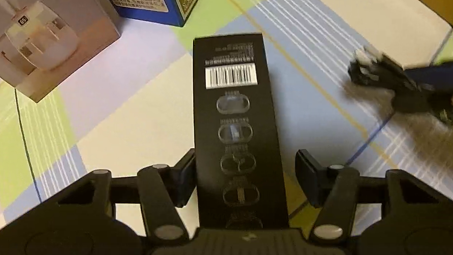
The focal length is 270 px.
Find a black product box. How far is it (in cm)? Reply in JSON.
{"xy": [241, 184], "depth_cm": 11.9}
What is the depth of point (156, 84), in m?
0.242
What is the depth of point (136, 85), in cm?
24.3
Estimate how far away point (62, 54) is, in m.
0.228
